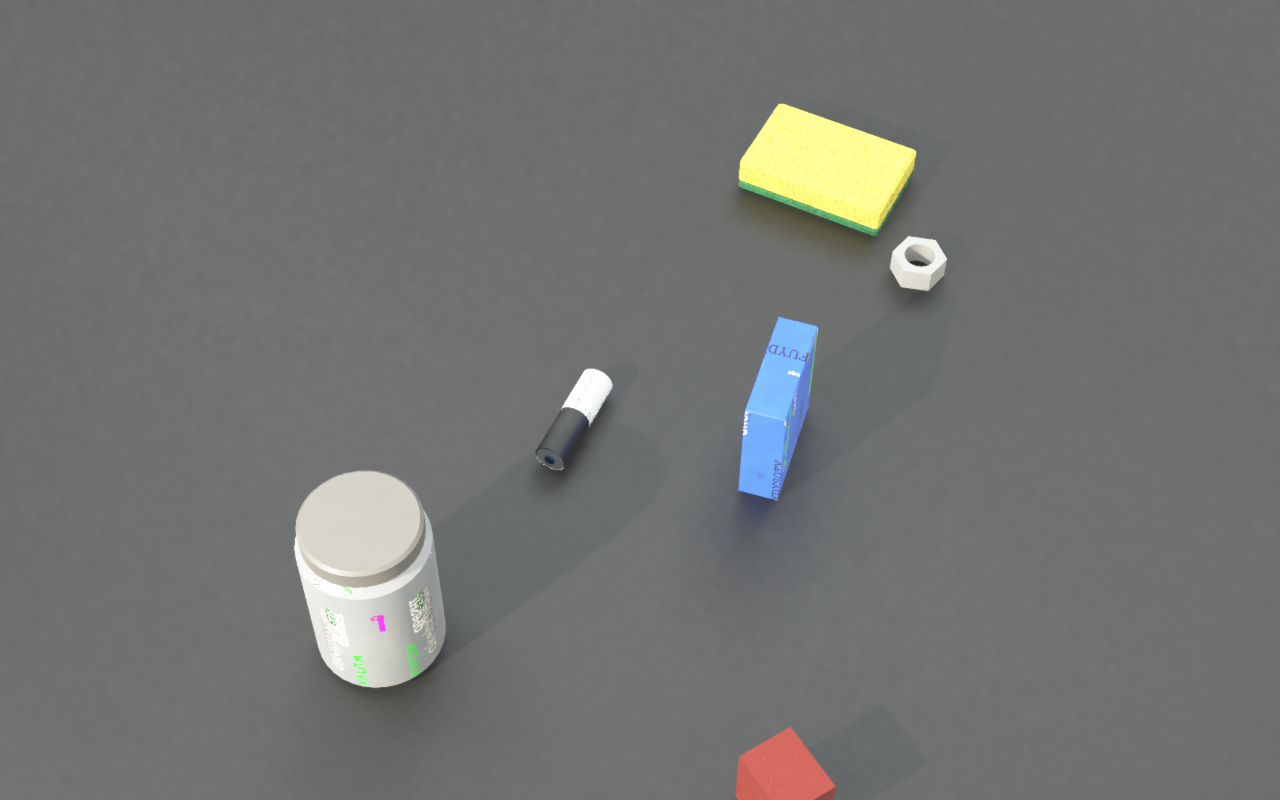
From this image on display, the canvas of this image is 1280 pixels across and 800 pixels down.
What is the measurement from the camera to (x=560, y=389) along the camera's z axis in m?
1.23

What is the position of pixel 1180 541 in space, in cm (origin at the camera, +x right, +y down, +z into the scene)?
(33.3, 8.7, 115.7)

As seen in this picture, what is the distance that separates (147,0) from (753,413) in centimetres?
65.1

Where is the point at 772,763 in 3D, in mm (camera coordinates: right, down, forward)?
(71, 195, 1010)

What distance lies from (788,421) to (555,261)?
252 millimetres

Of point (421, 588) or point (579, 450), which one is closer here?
point (421, 588)

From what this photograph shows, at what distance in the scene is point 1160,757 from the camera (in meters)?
1.07

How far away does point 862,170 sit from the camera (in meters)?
1.31

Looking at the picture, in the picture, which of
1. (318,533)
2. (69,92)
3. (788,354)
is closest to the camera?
(318,533)

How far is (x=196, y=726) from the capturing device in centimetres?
107.5

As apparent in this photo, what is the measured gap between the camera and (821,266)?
1.29 metres

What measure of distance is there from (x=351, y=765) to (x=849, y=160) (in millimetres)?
552

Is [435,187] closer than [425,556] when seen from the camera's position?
No

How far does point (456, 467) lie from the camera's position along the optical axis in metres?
1.19

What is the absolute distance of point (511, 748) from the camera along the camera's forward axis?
1068 mm

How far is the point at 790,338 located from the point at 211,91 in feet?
1.70

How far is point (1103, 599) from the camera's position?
1131mm

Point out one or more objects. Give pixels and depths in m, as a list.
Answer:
- jar (370, 578): 0.999 m
- sponge (827, 169): 1.315 m
